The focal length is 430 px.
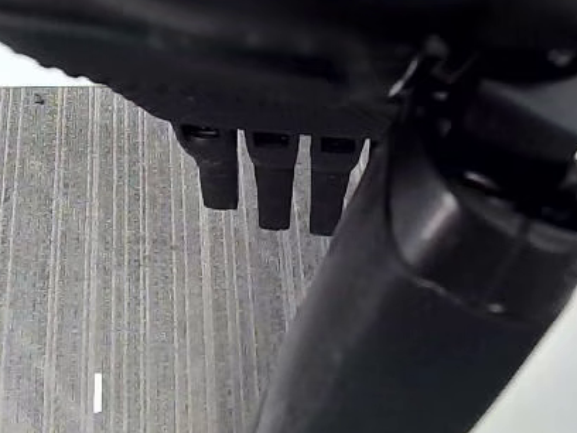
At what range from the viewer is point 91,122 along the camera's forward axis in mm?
723

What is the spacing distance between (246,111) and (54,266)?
0.652 metres

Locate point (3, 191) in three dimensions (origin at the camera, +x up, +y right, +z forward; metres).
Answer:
(0.035, -0.421, 0.673)

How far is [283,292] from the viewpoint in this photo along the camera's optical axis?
0.629m

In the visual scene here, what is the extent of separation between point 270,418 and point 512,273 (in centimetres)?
4.6

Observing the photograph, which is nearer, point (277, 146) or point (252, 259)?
point (277, 146)

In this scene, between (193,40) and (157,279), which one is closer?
(193,40)

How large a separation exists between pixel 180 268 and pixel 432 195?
0.622m

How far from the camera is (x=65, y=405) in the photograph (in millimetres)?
563

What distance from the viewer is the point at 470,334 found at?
48mm

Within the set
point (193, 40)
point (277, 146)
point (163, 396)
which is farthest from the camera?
point (163, 396)

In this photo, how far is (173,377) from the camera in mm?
580

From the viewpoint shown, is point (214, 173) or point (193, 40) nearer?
point (193, 40)

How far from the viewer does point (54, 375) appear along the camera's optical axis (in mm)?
576

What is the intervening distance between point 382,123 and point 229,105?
0.025m

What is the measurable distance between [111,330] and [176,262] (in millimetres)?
124

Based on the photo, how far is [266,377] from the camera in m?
0.584

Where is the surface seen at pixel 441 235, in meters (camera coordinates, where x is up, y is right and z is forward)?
(-0.002, 0.016, 0.045)

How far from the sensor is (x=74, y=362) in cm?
58.2

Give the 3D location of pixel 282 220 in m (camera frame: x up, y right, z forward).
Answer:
(-0.002, -0.003, 0.165)

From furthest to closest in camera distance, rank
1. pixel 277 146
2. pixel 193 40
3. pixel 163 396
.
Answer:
pixel 163 396, pixel 277 146, pixel 193 40

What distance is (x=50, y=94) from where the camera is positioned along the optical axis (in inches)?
29.02

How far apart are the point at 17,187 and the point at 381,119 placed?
0.741 metres
